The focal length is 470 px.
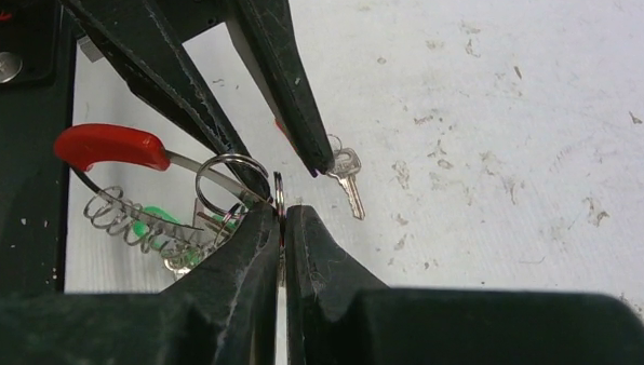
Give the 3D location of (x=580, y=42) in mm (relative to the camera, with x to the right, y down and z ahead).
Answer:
(217, -118, 402)

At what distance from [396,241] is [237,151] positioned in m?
0.19

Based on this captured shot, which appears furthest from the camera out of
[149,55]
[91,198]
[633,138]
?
[633,138]

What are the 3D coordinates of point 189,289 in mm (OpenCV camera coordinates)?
(-22, 18, 78)

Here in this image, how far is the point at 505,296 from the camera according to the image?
0.04 metres

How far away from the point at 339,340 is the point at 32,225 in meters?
0.31

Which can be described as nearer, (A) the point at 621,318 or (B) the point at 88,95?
(A) the point at 621,318

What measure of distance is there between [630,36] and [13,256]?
0.50 meters

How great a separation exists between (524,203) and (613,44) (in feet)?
0.61

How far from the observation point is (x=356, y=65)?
1.217ft

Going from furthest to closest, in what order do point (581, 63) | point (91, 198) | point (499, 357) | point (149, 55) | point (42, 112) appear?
point (581, 63) → point (42, 112) → point (91, 198) → point (149, 55) → point (499, 357)

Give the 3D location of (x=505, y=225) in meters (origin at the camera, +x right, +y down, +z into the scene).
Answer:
(0.121, 0.028, 0.322)

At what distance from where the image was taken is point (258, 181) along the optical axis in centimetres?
14.4

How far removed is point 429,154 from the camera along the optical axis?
340mm

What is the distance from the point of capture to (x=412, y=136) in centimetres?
34.6

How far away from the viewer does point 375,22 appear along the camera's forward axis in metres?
0.39

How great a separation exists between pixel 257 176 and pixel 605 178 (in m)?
0.30

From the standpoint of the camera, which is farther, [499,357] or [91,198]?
[91,198]

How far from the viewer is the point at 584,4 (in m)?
0.42

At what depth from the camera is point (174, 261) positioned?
0.28 meters

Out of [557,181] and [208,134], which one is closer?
[208,134]

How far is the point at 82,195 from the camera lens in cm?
30.5

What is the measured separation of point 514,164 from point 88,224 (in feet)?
0.97
